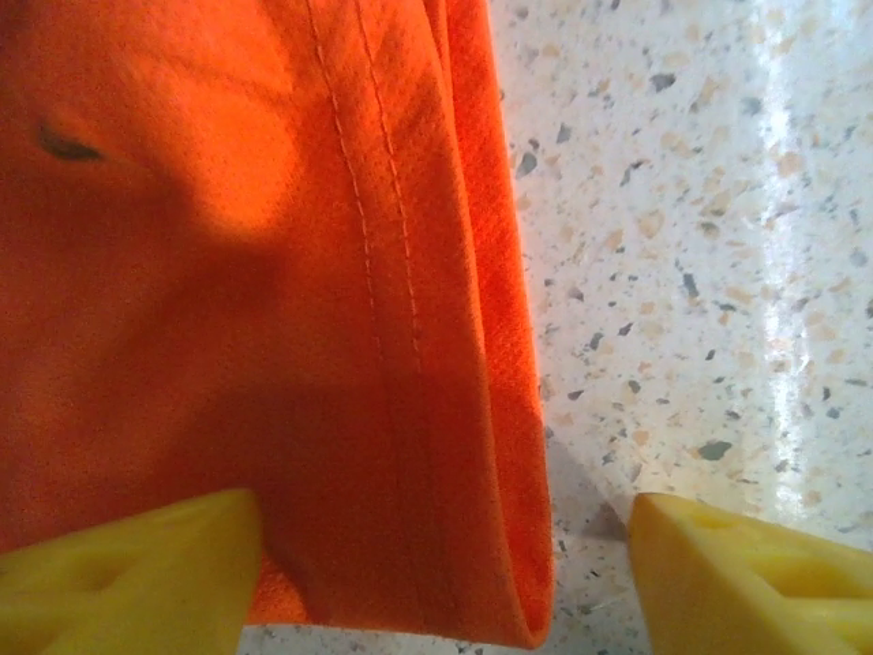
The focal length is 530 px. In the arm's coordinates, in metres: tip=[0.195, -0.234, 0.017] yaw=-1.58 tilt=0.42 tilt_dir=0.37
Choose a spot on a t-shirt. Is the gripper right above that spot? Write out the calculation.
T-shirt: at (411, 411)
Going straight down, the gripper lands at: (443, 521)
Offset right in the image ≈ -0.003 m
Offset up in the image ≈ 0.022 m
Image right, in the arm's axes = (cos(yaw), sin(yaw)) = (cos(-1.58), sin(-1.58)) = (-0.009, -1.000)
Image up, in the arm's axes = (-sin(yaw), cos(yaw)) = (1.000, -0.009)
Move = offset right × image right + offset up × image up = -0.003 × (-0.009, -1.000) + 0.022 × (1.000, -0.009) = (0.022, 0.003) m
Goal = tip + move = (0.195, -0.234) + (0.022, 0.003) = (0.217, -0.231) m
Length of the move = √(0.022² + 0.003²) = 0.022 m
Lined up (within 0.02 m)? 0.022 ≥ 0.02, so no
